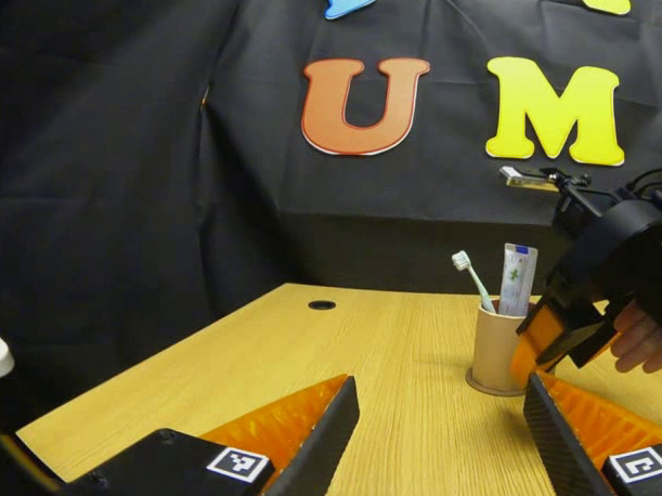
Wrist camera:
### The point at (634, 315): less than 90 millimeters from camera?
(A) No (B) Yes
A

### Can you tell if the cup seen at (496, 349) is closer to the camera than the point at (263, 57)?
(A) Yes (B) No
A

### Distance to the point at (586, 162) exceeds distance to the point at (490, 314) by how much?
(A) 518 millimeters (B) 931 millimeters (C) 289 millimeters
C

